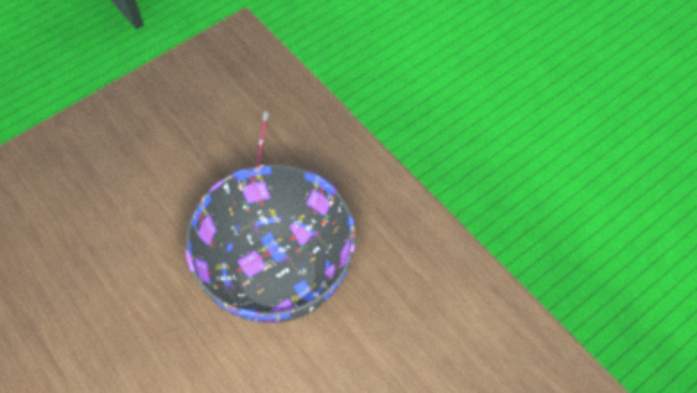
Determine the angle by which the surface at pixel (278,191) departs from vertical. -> 21 degrees
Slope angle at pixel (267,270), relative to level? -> 0 degrees
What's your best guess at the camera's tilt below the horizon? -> 60 degrees
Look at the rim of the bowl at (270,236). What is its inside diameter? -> 20.1 cm
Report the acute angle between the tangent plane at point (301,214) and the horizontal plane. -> 56 degrees
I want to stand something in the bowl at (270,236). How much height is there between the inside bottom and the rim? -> 10.3 cm
